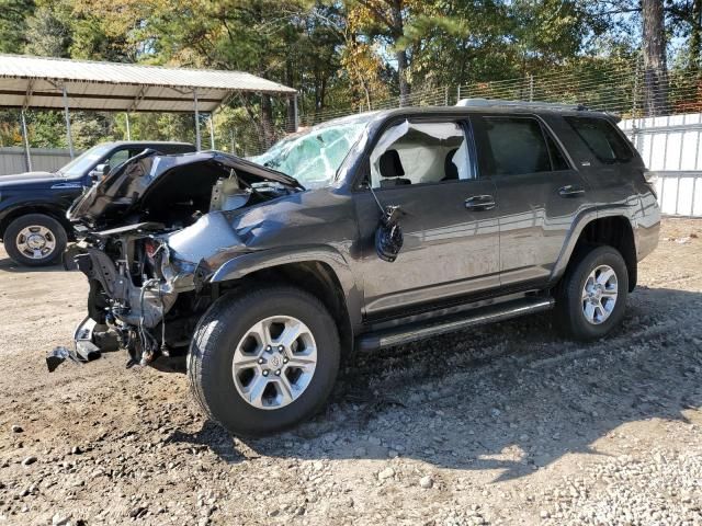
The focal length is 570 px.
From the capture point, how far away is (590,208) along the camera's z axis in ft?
15.3

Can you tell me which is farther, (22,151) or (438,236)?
(22,151)

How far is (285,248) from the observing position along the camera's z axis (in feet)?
10.6

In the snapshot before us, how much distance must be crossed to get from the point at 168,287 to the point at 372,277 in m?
1.23

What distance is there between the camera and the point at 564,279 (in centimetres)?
475

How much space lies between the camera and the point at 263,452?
10.3 ft

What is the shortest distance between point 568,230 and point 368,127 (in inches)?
75.0

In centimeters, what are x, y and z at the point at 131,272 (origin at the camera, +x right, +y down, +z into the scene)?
(-135, 6, 350)

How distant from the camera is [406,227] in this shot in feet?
12.1

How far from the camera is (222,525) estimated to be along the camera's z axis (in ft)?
8.34

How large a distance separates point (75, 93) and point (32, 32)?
2379cm

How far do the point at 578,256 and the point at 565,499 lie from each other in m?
2.58

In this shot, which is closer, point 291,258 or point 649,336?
point 291,258

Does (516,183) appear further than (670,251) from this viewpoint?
No

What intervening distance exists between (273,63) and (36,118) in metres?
14.9

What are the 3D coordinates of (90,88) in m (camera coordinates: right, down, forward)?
(-7.34, -4.93, 16.06)

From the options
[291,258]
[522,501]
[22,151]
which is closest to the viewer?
[522,501]

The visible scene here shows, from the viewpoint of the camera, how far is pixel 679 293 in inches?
243

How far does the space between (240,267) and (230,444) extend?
1.02 meters

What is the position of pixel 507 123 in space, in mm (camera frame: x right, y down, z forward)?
(1221, -1093, 4453)

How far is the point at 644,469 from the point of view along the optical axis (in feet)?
9.62

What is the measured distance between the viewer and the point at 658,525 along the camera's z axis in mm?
2500

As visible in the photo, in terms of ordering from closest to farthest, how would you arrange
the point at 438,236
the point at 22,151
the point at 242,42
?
1. the point at 438,236
2. the point at 22,151
3. the point at 242,42
